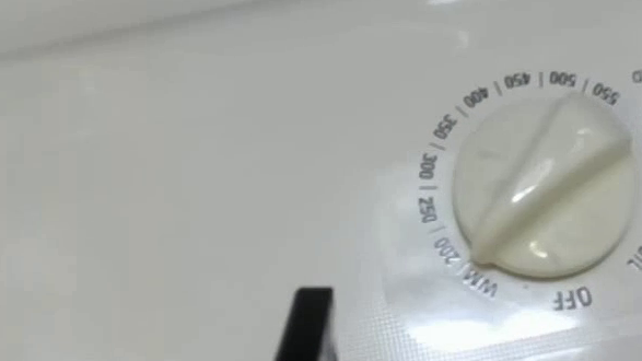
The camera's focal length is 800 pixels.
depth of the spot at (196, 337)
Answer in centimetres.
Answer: 22.7 cm
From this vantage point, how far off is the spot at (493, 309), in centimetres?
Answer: 21.4 cm
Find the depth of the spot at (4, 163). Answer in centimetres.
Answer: 25.5 cm
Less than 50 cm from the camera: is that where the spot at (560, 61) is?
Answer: yes
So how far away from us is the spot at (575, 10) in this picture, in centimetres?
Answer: 23.7 cm
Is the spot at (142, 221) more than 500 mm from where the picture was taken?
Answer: no
